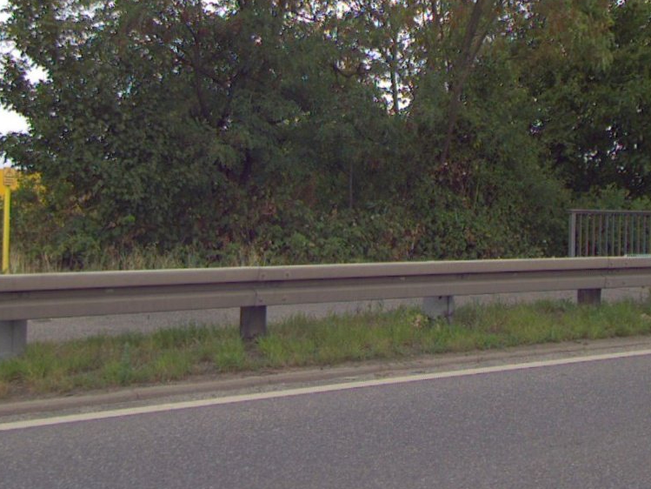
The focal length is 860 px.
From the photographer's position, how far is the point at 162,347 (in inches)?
274

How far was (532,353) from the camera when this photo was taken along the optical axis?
25.1ft

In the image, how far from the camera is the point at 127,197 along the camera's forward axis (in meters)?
10.1

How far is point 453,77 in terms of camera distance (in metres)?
14.1

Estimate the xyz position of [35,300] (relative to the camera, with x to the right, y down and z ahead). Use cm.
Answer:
(-199, 37, 575)

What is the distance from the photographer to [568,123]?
77.4 ft

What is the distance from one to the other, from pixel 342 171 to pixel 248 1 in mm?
3133

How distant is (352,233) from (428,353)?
511 centimetres

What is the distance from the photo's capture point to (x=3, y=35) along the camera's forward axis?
10.0 metres

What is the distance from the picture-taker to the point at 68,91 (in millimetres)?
10303

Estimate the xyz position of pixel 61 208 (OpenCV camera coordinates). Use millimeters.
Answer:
(-3805, -491, 12025)

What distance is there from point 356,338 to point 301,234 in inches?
190

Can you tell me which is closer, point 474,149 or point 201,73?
point 201,73

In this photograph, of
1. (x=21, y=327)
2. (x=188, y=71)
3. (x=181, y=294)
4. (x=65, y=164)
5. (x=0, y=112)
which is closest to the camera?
(x=21, y=327)

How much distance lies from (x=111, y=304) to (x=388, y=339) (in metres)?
2.46

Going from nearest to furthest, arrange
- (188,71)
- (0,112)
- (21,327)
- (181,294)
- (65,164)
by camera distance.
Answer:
(21,327)
(181,294)
(65,164)
(0,112)
(188,71)

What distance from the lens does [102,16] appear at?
1094cm

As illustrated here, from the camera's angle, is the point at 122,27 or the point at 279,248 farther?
the point at 279,248

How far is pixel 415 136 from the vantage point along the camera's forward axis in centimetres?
1356

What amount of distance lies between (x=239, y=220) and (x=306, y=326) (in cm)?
438

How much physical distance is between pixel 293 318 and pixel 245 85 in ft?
17.7

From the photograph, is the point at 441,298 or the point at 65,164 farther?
the point at 65,164

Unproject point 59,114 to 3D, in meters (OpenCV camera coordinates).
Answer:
(-3.18, -1.49, 9.91)
